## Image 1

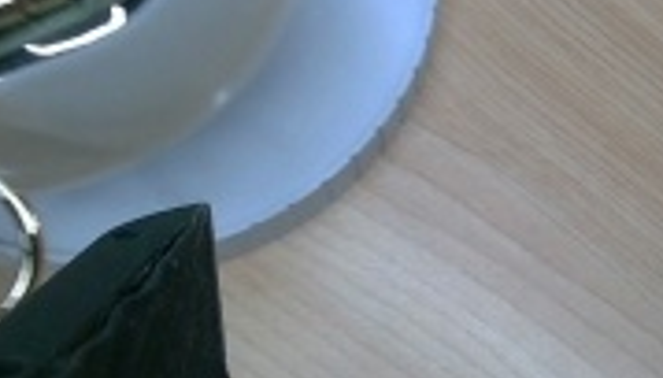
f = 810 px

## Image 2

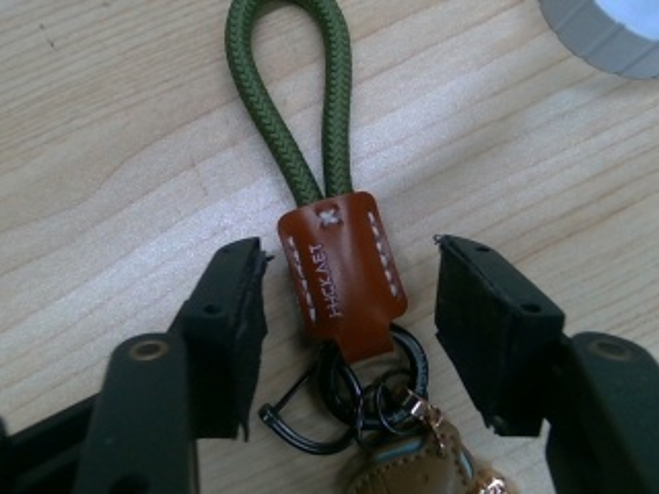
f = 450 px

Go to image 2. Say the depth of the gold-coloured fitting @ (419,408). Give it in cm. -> 11 centimetres.
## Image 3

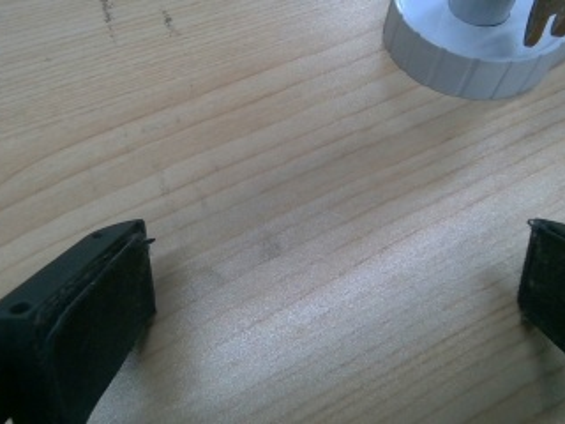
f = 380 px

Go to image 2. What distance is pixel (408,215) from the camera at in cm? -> 12 centimetres.
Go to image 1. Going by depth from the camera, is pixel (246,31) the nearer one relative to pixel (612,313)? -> Yes.
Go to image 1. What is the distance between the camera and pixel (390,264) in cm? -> 21 centimetres.
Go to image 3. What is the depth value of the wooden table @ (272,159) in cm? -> 12 centimetres.
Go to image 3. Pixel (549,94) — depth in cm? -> 12 centimetres.
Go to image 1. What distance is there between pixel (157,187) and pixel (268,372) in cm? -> 5 centimetres.
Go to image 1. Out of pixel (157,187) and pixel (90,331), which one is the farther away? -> Pixel (157,187).
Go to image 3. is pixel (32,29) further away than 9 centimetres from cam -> Yes.
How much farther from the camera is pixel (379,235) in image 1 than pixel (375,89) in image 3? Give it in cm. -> 9 centimetres.
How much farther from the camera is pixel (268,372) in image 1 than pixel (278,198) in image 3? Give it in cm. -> 10 centimetres.
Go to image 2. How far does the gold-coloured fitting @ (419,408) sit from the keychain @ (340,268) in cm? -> 4 centimetres.
